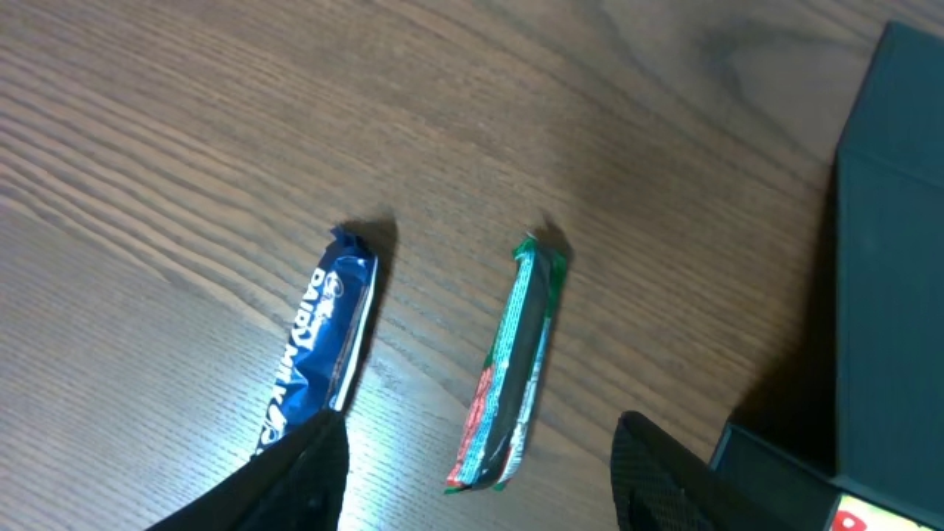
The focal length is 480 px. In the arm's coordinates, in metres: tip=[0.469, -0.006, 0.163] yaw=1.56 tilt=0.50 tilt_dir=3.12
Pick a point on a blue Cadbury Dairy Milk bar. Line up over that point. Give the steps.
Blue Cadbury Dairy Milk bar: at (322, 347)
Spot straight below the gripper: (470, 339)
Error right in the picture ≈ -0.076 m
Error up in the picture ≈ -0.003 m
Picture right, in the arm's axes = (cos(yaw), sin(yaw)) = (cos(1.56), sin(1.56)) = (0.011, 1.000)
Picture up, in the arm's axes = (-sin(yaw), cos(yaw)) = (-1.000, 0.011)
Move = error right × picture right + error up × picture up = -0.076 × (0.011, 1.000) + (-0.003) × (-1.000, 0.011) = (0.002, -0.076) m
Target = tip + move = (0.469, -0.006) + (0.002, -0.076) = (0.471, -0.082) m
Distance to move = √(0.002² + (-0.076)²) = 0.076 m
Lined up before moving (within 0.02 m)? 0.076 ≥ 0.02, so no
